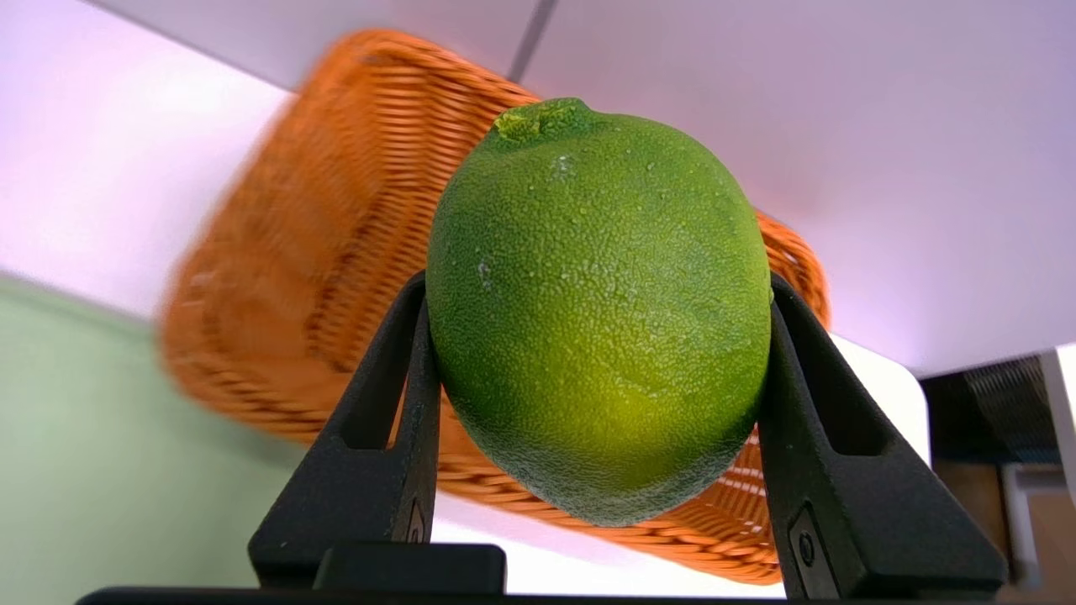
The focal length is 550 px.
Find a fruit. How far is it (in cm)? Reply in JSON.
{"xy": [599, 295], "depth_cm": 8.3}
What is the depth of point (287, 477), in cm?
26.3
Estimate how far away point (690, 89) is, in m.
0.268
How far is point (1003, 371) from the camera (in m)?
1.230
